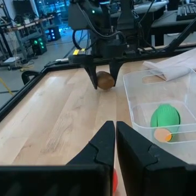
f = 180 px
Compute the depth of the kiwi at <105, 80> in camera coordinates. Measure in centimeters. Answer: Approximately 48.8cm.
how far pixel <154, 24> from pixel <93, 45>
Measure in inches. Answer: Just about 27.3in.
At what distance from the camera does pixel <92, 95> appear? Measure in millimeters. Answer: Roughly 506mm from the viewpoint.
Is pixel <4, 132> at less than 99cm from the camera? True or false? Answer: True
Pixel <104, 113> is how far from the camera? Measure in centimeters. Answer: I'd say 41.5cm.
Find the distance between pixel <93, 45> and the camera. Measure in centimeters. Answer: Around 45.7cm.
